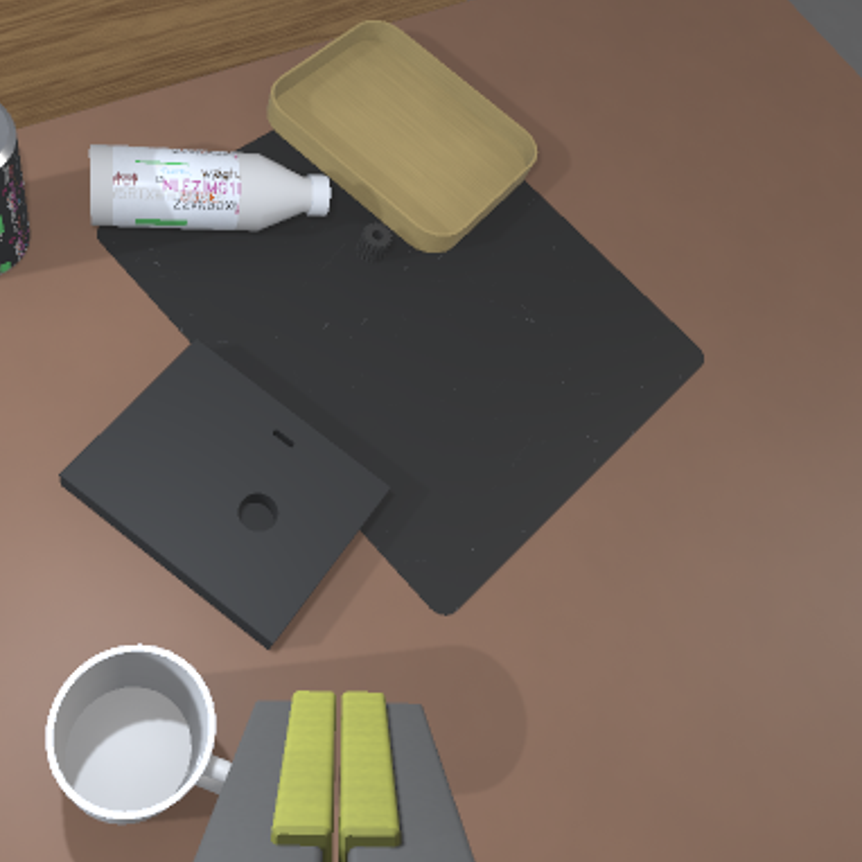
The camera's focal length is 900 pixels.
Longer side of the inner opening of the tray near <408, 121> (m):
0.191
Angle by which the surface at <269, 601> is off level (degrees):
0
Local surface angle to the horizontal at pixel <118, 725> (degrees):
0
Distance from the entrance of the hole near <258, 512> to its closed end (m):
0.018
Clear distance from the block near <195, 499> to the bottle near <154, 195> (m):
0.091
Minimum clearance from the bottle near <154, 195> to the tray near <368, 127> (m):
0.029
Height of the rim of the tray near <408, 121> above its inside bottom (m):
0.020
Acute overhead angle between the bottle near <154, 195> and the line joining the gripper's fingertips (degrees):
8
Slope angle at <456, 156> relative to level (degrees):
0
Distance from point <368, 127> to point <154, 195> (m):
0.219
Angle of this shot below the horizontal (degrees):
60
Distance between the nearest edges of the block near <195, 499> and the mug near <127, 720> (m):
0.055
